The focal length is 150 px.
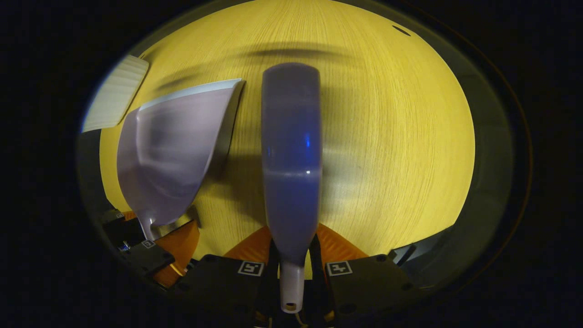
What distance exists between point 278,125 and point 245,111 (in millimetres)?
70

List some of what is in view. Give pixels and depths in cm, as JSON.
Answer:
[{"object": "broom", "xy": [291, 150], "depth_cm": 7.9}, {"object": "dustpan", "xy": [173, 150], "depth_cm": 13.3}]

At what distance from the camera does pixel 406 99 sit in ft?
0.374

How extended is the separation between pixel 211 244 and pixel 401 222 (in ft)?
0.912

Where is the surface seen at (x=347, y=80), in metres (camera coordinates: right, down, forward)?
(0.055, -0.099, 0.115)

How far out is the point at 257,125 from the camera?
0.426 ft

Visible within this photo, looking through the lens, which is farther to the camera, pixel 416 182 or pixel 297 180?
pixel 416 182

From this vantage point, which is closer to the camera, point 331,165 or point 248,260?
point 248,260

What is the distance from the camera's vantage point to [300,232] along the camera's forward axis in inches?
3.53

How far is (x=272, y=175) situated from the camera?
0.276 ft

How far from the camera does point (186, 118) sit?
12.6 centimetres

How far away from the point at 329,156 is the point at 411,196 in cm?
13.4

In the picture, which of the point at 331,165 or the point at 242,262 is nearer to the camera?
the point at 242,262

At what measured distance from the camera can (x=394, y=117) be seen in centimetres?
12.1

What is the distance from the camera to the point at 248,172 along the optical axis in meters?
0.139

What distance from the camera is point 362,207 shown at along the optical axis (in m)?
0.143

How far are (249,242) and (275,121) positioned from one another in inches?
3.84

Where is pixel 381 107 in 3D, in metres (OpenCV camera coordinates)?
(0.094, -0.071, 0.120)
